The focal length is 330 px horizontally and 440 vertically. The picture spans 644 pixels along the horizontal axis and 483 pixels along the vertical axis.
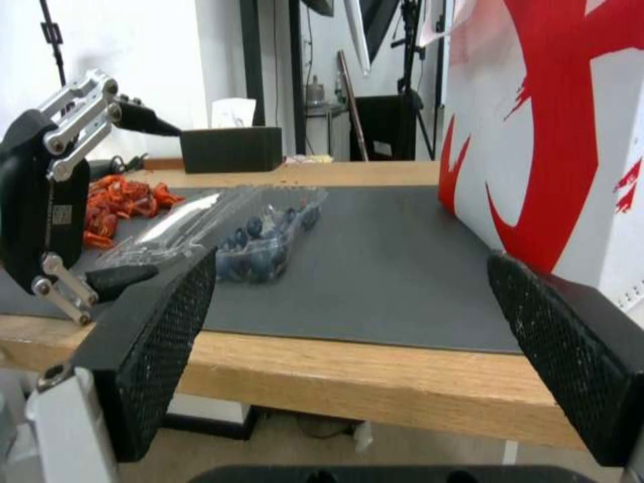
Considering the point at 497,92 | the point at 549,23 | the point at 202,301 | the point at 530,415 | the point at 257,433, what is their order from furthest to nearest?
the point at 257,433, the point at 497,92, the point at 549,23, the point at 530,415, the point at 202,301

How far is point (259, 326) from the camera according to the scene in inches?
9.68

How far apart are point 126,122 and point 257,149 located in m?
0.531

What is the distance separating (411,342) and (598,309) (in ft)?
0.469

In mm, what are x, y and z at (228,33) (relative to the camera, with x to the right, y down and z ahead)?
(-288, -467, 974)

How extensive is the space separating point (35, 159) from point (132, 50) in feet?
2.678

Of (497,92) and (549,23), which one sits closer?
(549,23)

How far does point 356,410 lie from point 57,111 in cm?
24.6

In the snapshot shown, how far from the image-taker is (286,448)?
1.127m

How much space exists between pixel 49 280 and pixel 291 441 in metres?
1.052

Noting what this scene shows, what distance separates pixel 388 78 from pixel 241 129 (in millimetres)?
2254

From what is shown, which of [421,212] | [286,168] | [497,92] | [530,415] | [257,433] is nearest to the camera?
[530,415]

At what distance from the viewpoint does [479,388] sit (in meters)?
0.184

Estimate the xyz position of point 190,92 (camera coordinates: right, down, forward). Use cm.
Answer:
(-35.8, -29.8, 87.1)

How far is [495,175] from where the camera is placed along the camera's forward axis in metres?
0.297

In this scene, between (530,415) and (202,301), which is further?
(530,415)

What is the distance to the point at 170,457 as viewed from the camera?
1.117 meters

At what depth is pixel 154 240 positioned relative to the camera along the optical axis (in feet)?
1.096

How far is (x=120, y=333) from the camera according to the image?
0.252ft

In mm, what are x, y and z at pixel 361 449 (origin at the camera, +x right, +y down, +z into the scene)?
(128, 532, 1106)

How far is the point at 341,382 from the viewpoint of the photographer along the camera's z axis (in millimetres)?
196

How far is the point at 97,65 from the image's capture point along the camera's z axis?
0.890 m

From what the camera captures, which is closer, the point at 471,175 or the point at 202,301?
the point at 202,301
